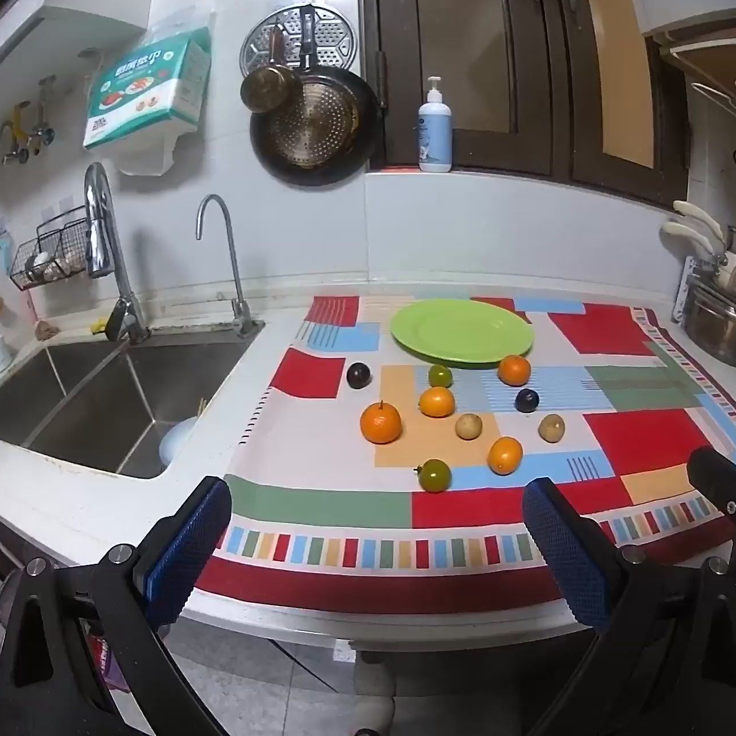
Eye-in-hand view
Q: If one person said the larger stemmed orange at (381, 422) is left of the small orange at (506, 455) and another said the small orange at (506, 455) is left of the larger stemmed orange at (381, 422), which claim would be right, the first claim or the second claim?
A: The first claim.
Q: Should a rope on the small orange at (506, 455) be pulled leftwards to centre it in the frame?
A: Yes.
